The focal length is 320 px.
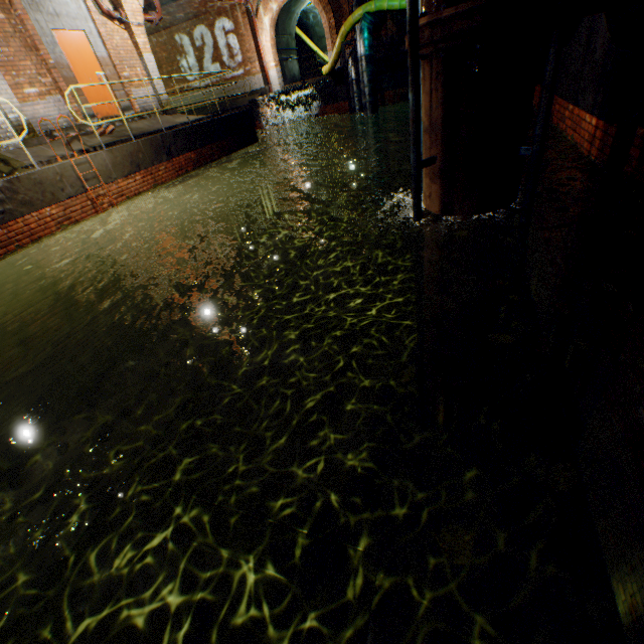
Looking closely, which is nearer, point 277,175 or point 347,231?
point 347,231

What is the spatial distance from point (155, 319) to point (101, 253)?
7.43 ft

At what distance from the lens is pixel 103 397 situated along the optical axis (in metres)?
7.68

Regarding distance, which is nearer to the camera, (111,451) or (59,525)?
(59,525)

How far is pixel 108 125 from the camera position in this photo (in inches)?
400

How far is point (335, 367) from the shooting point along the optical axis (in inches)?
315

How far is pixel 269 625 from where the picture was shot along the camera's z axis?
171 inches

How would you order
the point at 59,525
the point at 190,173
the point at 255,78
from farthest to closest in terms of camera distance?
1. the point at 255,78
2. the point at 190,173
3. the point at 59,525

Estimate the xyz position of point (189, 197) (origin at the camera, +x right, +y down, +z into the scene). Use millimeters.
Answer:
(-4360, -4095, 10609)

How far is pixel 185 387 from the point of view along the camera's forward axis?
8.05m

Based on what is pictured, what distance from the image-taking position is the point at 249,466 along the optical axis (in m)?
6.23

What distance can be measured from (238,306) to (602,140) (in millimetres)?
9270

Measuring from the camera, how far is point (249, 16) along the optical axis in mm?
17172

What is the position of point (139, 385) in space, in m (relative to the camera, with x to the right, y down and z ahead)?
(-4.55, 1.59, 8.02)

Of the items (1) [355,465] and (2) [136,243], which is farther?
(2) [136,243]

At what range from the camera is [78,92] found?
30.7ft

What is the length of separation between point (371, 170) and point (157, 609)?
1609 centimetres

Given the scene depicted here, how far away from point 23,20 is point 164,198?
499 cm

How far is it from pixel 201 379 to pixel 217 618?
483 centimetres

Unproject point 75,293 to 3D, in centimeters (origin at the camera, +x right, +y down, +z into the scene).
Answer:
(-575, -67, 753)

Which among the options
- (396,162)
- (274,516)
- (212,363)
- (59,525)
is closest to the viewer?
(274,516)

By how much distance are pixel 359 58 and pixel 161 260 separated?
11.1 m

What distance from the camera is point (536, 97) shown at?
7.41 metres
